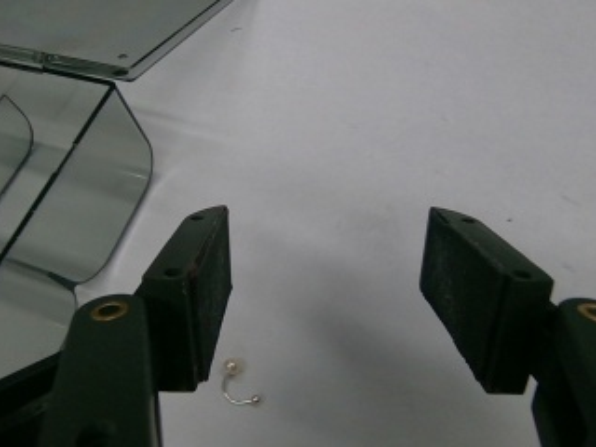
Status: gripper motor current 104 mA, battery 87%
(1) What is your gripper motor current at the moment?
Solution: 104 mA
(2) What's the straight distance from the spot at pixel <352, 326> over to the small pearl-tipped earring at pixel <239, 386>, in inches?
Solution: 1.6
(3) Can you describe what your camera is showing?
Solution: My open black gripper is above a white surface with a small curved piece of jewelry on it and a clear, smoky plastic container at the upper left.
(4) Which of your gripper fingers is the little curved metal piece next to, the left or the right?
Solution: It is next to the left gripper finger.
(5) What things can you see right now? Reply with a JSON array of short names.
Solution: ["black gripper fingers", "clear plastic box with open lid", "small curved piece of jewelry with ball ends", "white surface"]
